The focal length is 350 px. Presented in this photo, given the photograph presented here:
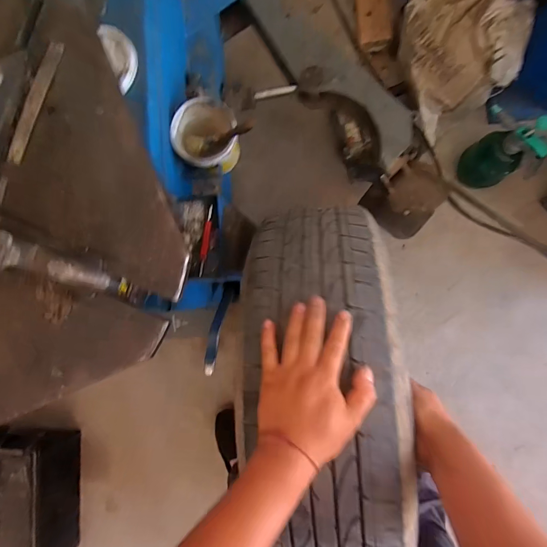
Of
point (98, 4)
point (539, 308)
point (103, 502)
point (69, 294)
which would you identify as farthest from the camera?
point (103, 502)

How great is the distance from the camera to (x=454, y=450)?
0.37 m

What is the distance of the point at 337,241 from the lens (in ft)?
1.60

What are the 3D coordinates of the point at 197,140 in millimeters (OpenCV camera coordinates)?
(-150, -261, 688)

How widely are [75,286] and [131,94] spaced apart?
382mm

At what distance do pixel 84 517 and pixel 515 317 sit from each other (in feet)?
4.84

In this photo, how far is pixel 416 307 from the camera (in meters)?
1.02

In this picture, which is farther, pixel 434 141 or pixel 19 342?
pixel 434 141

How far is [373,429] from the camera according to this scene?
1.254ft

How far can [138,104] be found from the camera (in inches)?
23.83

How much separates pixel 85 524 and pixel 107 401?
406 millimetres

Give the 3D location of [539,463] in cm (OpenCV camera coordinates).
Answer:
(72.5, 51.6, 95.1)

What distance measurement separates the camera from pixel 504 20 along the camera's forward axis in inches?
32.43

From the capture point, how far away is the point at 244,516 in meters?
0.31

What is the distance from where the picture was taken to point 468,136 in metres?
1.04

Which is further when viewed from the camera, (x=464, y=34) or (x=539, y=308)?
(x=539, y=308)

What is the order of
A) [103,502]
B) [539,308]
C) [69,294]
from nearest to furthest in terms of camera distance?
[69,294], [539,308], [103,502]

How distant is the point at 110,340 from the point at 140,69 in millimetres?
488

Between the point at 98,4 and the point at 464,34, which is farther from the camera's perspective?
the point at 464,34

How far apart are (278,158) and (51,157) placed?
2.683ft

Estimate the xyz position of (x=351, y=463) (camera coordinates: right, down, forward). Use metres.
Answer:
(0.085, 0.207, 0.382)

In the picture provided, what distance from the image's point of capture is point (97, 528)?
1.16 meters

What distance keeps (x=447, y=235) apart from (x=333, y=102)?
1.661ft
